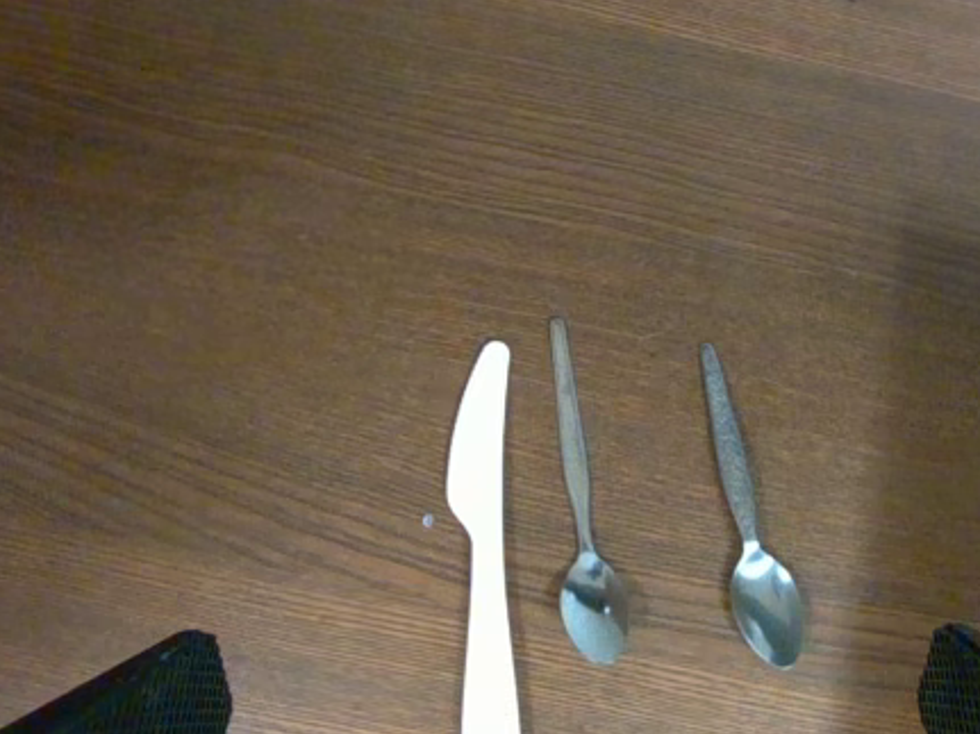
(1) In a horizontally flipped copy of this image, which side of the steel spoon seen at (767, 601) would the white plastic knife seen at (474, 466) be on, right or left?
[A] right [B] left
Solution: [A]
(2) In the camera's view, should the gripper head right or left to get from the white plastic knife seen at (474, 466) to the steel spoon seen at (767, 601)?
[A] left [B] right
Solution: [B]
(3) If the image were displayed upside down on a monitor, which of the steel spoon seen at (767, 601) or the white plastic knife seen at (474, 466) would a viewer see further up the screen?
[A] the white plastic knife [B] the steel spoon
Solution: [B]
